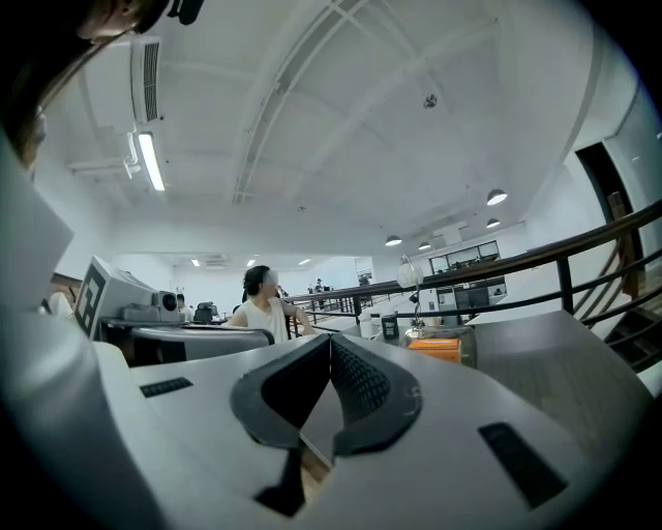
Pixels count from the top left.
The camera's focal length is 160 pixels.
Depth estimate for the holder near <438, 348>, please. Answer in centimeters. 36.5 cm
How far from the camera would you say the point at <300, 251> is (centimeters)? 443.0 cm
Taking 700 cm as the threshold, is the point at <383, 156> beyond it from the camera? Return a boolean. False
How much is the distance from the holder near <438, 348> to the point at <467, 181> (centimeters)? 510.6 cm
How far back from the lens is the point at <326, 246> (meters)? 4.737 m
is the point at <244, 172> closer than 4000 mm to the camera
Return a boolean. True
